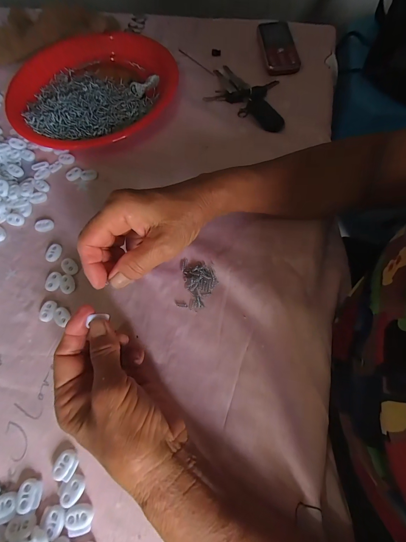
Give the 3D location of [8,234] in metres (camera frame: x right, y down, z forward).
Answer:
(-0.243, -0.045, 0.323)

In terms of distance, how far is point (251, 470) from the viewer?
226 mm

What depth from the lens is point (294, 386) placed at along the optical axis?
24.3 cm

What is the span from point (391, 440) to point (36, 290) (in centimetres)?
34.7

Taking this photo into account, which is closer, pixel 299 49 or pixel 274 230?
pixel 274 230

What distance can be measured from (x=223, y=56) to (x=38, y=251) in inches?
16.73

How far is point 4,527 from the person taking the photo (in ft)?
0.713

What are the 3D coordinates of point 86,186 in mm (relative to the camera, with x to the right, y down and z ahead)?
(-156, -113, 345)

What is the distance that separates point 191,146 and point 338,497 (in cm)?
41.0

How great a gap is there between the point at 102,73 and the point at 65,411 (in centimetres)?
49.5

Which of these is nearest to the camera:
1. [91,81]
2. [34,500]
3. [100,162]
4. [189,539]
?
[189,539]

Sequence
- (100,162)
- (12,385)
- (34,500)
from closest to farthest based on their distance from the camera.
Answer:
1. (34,500)
2. (12,385)
3. (100,162)

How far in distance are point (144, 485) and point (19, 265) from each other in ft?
0.888

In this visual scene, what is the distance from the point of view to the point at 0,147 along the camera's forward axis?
0.362 m

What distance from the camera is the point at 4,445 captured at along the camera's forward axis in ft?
0.791

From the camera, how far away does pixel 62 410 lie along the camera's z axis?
190mm

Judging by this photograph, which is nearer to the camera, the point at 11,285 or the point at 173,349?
the point at 173,349

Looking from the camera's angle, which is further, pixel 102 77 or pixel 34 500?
pixel 102 77

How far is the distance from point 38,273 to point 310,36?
56.0 cm

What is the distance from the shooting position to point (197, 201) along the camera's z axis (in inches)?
8.87

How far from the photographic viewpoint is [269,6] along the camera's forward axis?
2.106 ft

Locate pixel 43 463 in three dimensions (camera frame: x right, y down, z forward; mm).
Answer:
(-141, 170, 235)

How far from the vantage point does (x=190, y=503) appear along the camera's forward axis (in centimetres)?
16.9
